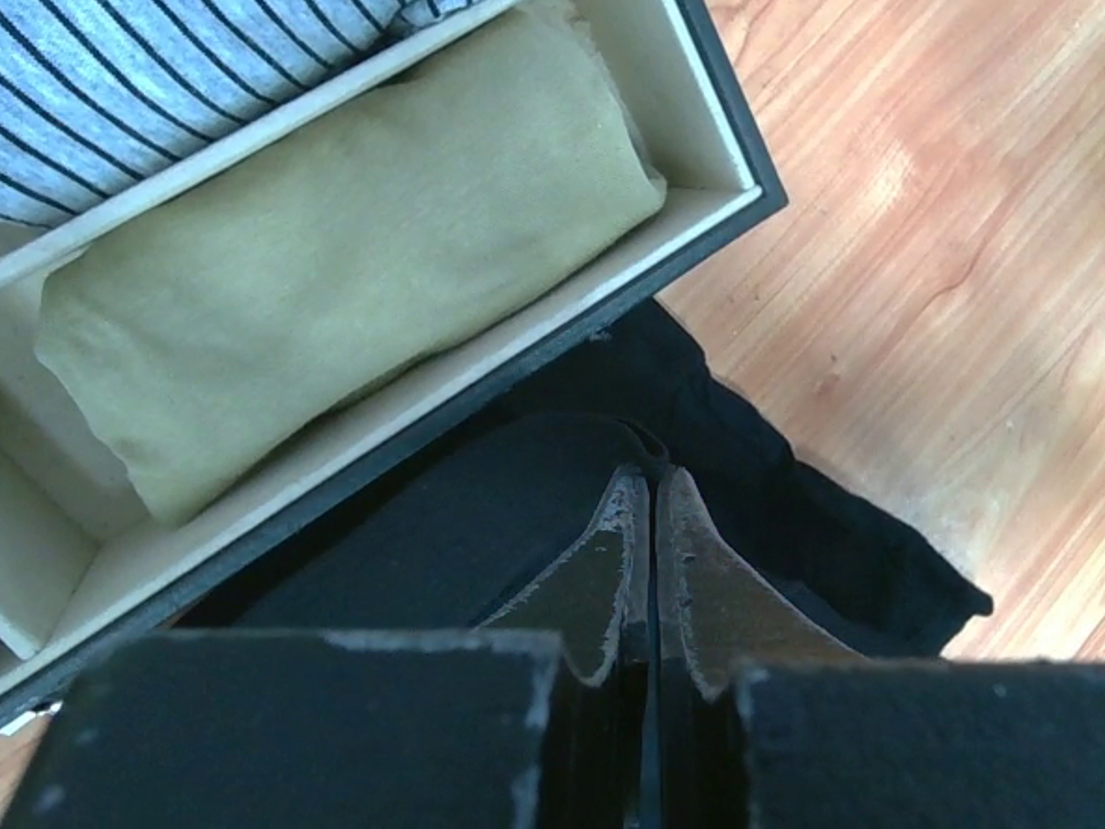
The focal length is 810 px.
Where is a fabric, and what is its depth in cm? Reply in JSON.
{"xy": [348, 254], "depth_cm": 14.6}
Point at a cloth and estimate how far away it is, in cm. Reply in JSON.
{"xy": [73, 53], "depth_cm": 11.6}
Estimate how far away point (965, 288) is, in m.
0.269
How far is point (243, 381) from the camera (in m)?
0.146
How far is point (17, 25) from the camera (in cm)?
11.2
